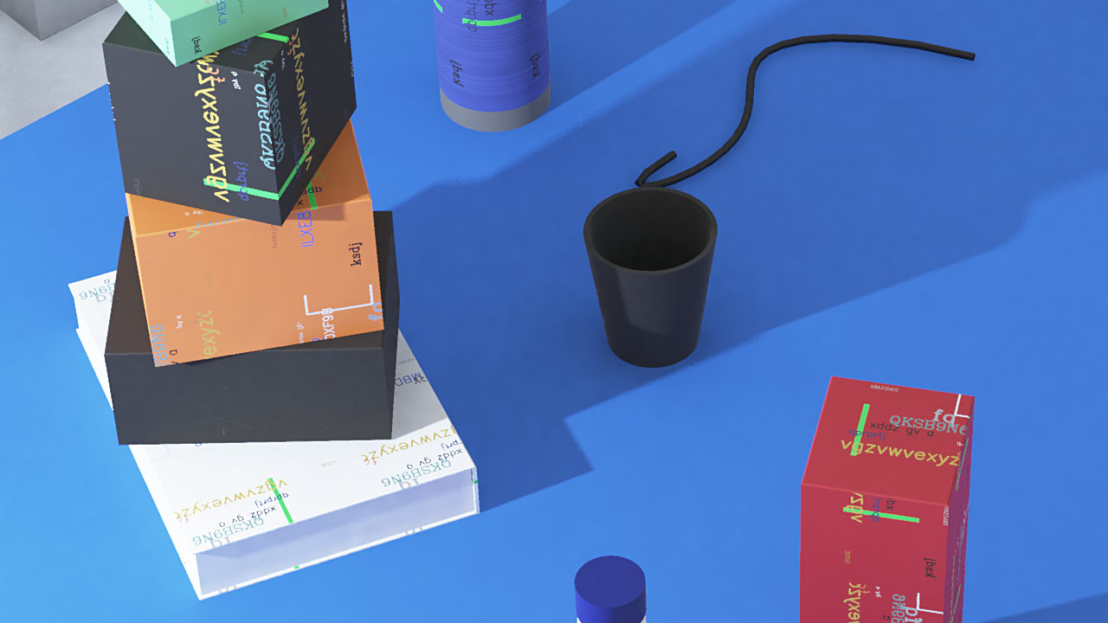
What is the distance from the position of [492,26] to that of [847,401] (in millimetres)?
486

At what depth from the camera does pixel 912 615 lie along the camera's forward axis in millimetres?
1643

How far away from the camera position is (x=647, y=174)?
2.061 meters

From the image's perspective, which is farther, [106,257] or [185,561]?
[106,257]

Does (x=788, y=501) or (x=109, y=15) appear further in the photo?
(x=109, y=15)

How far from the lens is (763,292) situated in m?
1.988

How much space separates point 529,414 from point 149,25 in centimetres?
33.8

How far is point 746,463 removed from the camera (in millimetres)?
1890

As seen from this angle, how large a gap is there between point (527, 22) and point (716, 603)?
40.7 centimetres

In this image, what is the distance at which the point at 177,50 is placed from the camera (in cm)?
169.3

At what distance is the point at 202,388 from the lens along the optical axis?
6.034ft

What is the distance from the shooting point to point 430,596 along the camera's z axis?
1.827m

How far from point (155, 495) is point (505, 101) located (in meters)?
0.347

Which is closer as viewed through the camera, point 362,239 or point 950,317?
point 362,239

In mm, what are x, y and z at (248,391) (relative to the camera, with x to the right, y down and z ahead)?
(-157, 41, 1841)

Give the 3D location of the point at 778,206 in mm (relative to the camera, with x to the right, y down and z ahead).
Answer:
(128, -60, 2042)

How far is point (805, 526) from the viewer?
162.1 cm
